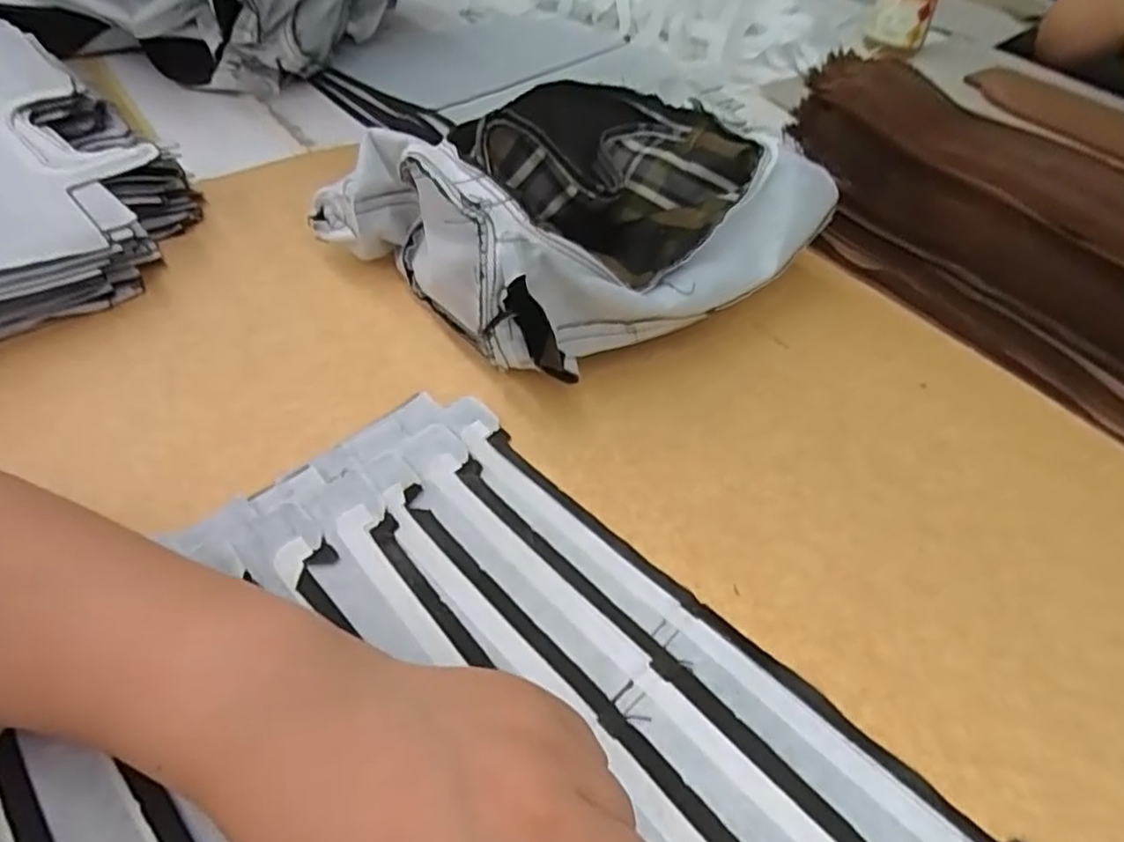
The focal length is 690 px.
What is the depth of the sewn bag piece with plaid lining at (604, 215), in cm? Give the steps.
Opposite edges: (362, 139), (791, 262)
Physical span ≈ 27.3 cm
Span in the image = √((791 − 362)² + (262 − 139)²) = 446 px
Depth = focal length × physical span ÷ span in the image = 690 × 27.3 ÷ 446 = 42.2 cm
